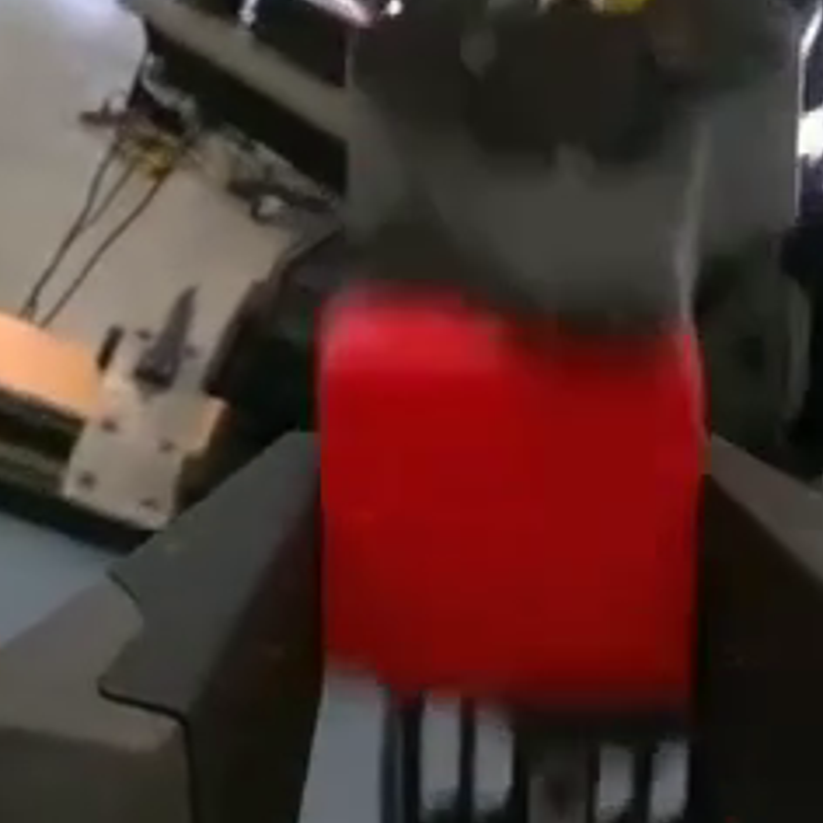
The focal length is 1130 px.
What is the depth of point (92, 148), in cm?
349.4
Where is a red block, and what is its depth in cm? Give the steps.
Location: (510, 437)
Endpoints: (494, 699), (515, 326)
Size in the image = √((515 − 494)² + (699 − 326)²) = 374 px
Real size ≈ 3.1 cm
Depth = focal length × real size / size in the image = 1130 × 3.1 / 374 = 9.4 cm
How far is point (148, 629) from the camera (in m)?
0.068
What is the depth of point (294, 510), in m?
0.088
